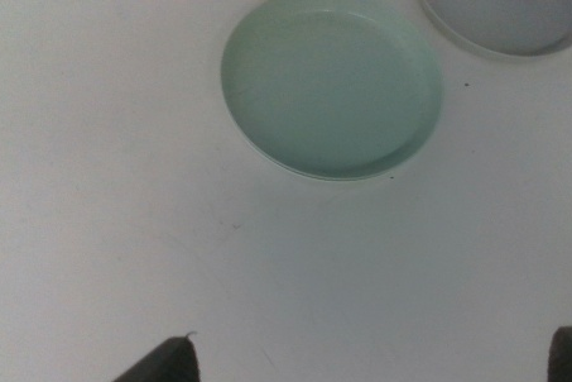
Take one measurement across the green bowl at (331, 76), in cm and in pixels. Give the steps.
Physical span ≈ 18.4 cm
Opposite edges: (222, 89), (441, 89)
Apparent span = 441 - 222 = 219 px
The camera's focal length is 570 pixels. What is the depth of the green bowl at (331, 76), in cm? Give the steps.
Depth = focal length * physical span / apparent span = 570 * 18.4 / 219 = 47.9 cm
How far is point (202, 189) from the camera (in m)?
0.435
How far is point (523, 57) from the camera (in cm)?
52.1
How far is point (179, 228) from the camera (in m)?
0.421
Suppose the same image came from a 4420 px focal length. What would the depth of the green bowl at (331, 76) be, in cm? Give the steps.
Depth = focal length * physical span / apparent span = 4420 * 18.4 / 219 = 371.4 cm
